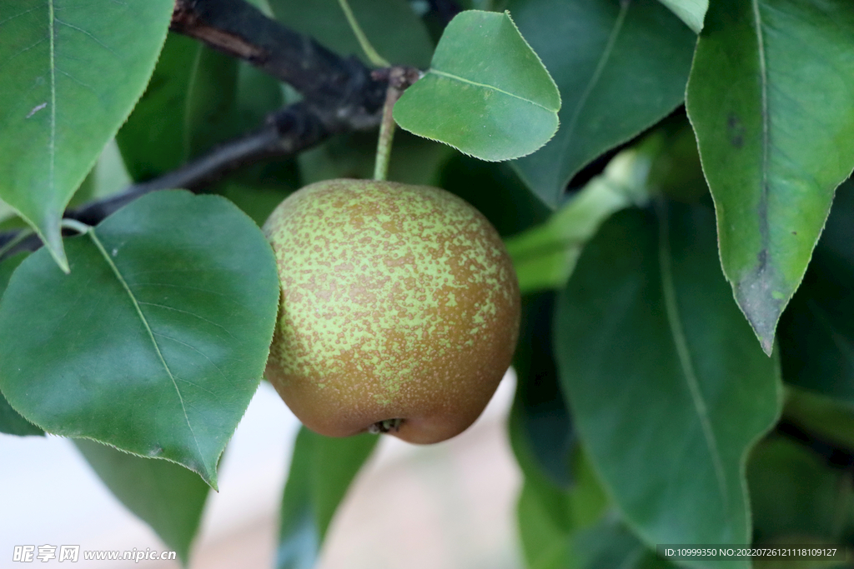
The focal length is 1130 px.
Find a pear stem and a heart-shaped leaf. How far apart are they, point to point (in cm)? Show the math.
Pear stem: pixel (388, 119), depth ~ 31.4 cm
Heart-shaped leaf: pixel (484, 91), depth ~ 27.5 cm
Difference in the image plane ~ 2.5 cm
Depth difference = 31.4 - 27.5 = 3.9 cm
Distance = sqrt(difference in the image plane**2 + depth difference**2) = sqrt(2.5**2 + 3.9**2) = 4.6 cm
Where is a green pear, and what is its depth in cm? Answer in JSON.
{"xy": [389, 310], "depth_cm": 28.3}
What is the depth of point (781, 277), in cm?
27.4
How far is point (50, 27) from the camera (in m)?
0.263
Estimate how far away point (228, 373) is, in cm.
27.1
